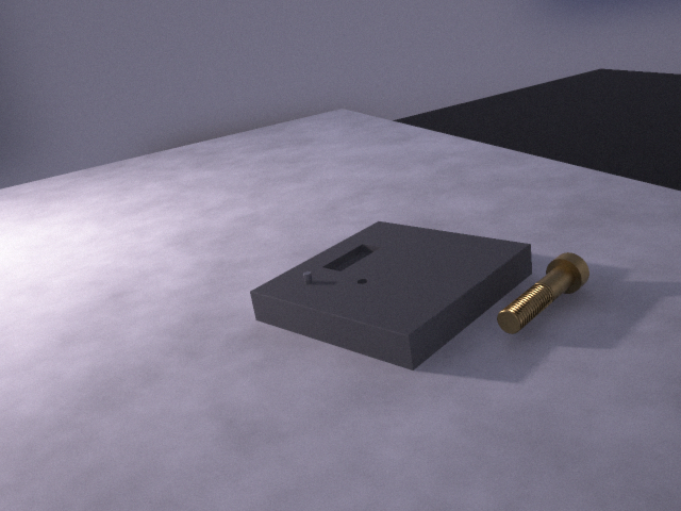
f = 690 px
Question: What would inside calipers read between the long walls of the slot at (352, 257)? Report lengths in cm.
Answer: 1.8 cm

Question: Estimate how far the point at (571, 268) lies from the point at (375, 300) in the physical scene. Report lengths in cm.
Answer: 12.9 cm

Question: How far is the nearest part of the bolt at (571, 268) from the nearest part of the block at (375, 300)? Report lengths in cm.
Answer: 2.1 cm

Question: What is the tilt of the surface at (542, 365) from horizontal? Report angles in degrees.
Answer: 0 degrees

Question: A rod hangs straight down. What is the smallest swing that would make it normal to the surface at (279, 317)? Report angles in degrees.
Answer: 90 degrees

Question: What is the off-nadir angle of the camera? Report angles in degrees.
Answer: 68 degrees

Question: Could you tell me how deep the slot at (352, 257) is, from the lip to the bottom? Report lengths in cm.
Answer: 0.6 cm

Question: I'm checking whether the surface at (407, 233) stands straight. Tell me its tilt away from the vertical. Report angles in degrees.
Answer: 90 degrees

